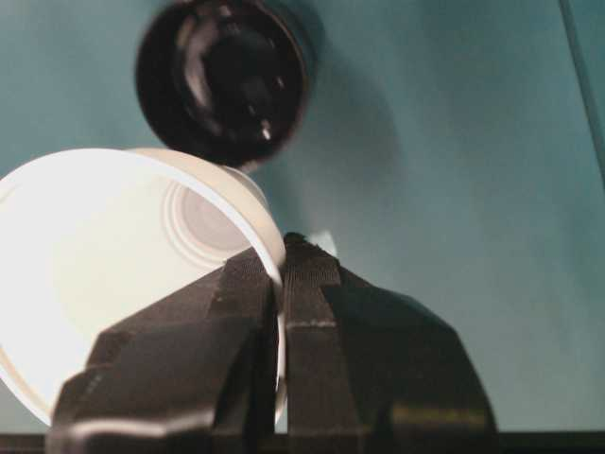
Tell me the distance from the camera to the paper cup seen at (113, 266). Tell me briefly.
It's about 15.3 cm away.
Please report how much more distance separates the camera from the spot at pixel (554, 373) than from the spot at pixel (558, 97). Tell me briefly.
Roughly 6.2 cm farther from the camera.
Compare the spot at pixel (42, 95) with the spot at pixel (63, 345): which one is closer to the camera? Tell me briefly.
The spot at pixel (63, 345) is closer.
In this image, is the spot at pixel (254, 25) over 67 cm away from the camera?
no
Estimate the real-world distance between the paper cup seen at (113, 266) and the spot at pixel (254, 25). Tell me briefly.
Approximately 17.5 cm.
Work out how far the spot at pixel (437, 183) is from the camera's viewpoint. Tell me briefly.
Somewhere near 31.9 cm.
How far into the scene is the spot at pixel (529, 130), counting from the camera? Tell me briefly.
Close to 30.4 cm.
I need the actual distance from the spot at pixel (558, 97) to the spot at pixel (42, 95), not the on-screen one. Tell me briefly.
approx 27.1 cm
